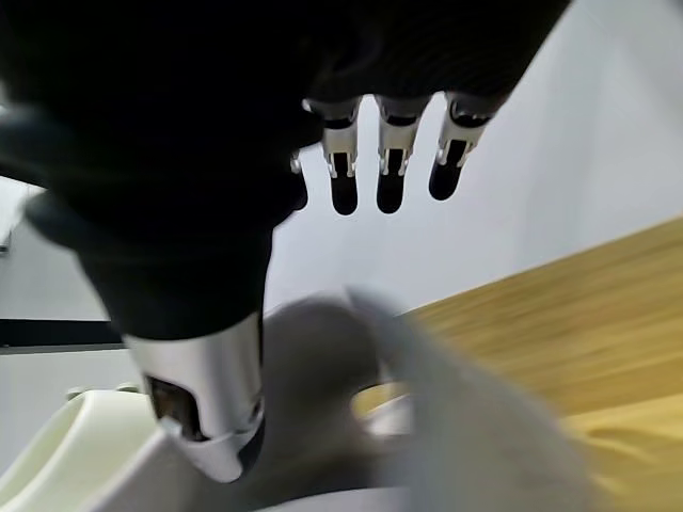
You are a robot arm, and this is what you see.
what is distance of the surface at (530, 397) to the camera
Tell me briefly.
From where the picture was taken, the surface at (530, 397) is about 0.16 metres away.
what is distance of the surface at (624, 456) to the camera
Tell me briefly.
From where the picture was taken, the surface at (624, 456) is about 0.13 metres away.
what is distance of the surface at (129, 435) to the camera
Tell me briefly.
From where the picture was taken, the surface at (129, 435) is about 0.18 metres away.
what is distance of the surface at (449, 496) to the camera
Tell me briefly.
From where the picture was taken, the surface at (449, 496) is about 0.11 metres away.
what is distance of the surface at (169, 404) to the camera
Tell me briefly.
From where the picture was taken, the surface at (169, 404) is about 0.06 metres away.
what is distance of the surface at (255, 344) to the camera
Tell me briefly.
From where the picture was taken, the surface at (255, 344) is about 0.07 metres away.
